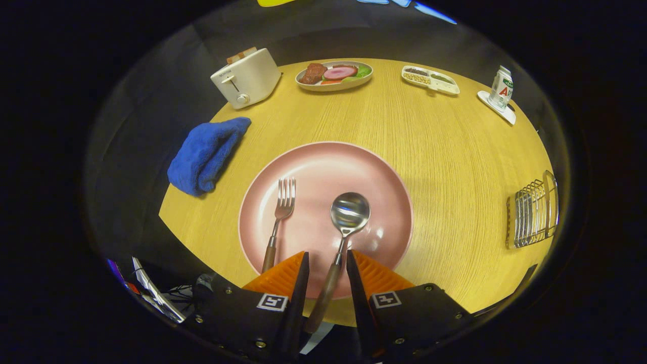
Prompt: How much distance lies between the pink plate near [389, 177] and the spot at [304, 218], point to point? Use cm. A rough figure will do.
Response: 12

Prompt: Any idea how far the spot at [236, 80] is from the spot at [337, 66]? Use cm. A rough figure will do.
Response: 30

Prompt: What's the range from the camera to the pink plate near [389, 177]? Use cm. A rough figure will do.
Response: 18

